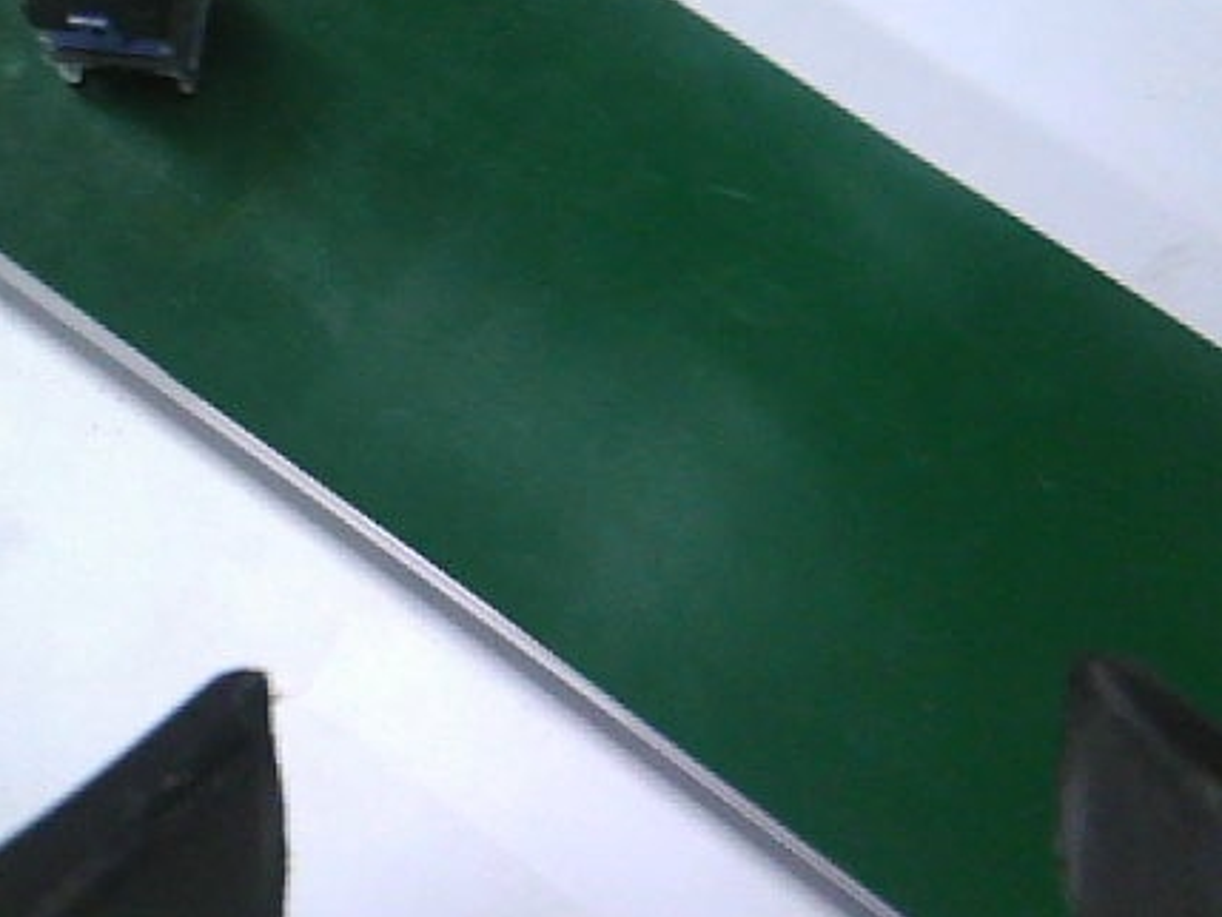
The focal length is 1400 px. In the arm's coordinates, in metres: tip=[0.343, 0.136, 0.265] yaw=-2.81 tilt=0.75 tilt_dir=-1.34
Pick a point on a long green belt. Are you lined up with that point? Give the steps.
Long green belt: pixel (750, 408)
Spot straight below the gripper: (607, 897)
Offset right in the image ≈ 0.029 m
Offset up in the image ≈ 0.098 m
Image right, in the arm's axes = (cos(yaw), sin(yaw)) = (cos(-2.81), sin(-2.81)) = (-0.946, -0.326)
Image up, in the arm's axes = (-sin(yaw), cos(yaw)) = (0.326, -0.946)
Move = offset right × image right + offset up × image up = 0.029 × (-0.946, -0.326) + 0.098 × (0.326, -0.946) = (0.005, -0.102) m
New position = tip + move = (0.343, 0.136) + (0.005, -0.102) = (0.348, 0.034) m
Length of the move = √(0.005² + (-0.102)²) = 0.102 m
Lined up (within 0.02 m)? 0.102 ≥ 0.02, so no
